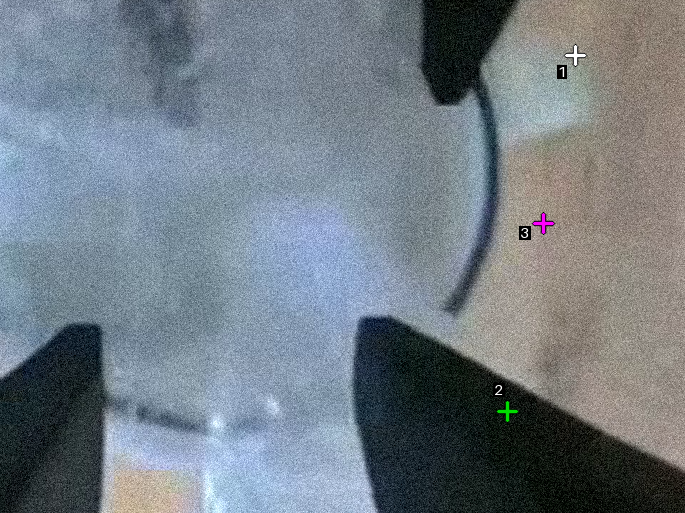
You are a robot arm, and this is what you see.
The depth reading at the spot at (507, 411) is 86 mm.
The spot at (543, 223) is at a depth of 236 mm.
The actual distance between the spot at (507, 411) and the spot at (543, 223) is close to 155 mm.
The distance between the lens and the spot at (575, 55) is 238 mm.
